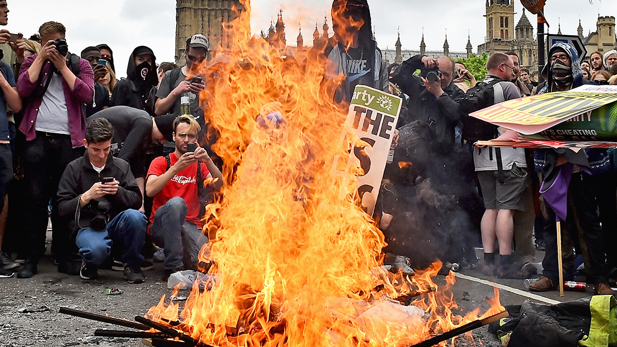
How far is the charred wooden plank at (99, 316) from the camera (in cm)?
335.2
